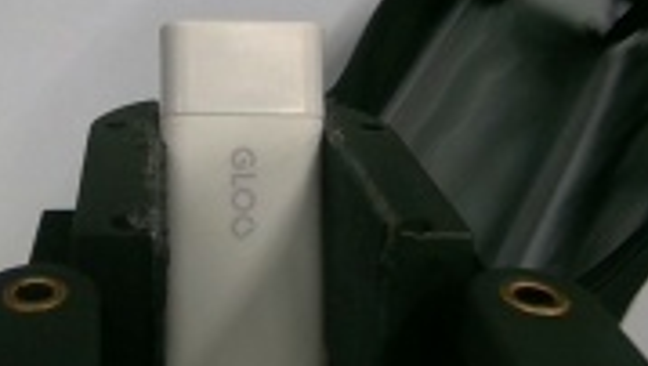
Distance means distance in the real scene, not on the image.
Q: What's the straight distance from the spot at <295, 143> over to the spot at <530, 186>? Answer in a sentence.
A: The distance of the spot at <295, 143> from the spot at <530, 186> is about 18.6 cm.
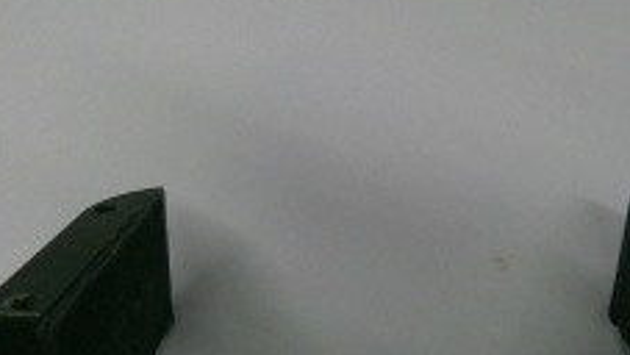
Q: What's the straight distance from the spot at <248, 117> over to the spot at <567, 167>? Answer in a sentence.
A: The distance of the spot at <248, 117> from the spot at <567, 167> is about 6.4 cm.
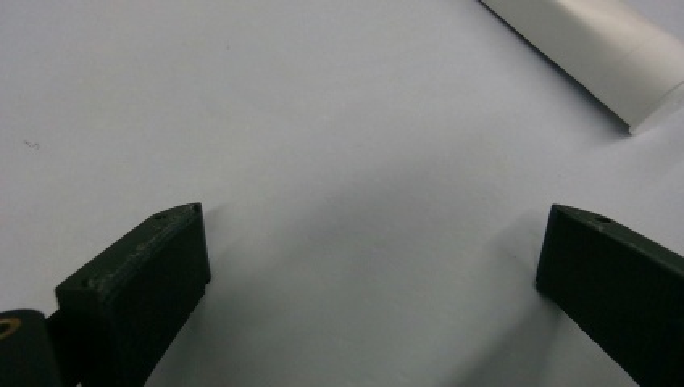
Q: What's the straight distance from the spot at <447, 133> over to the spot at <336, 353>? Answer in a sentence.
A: The distance of the spot at <447, 133> from the spot at <336, 353> is about 7.8 cm.
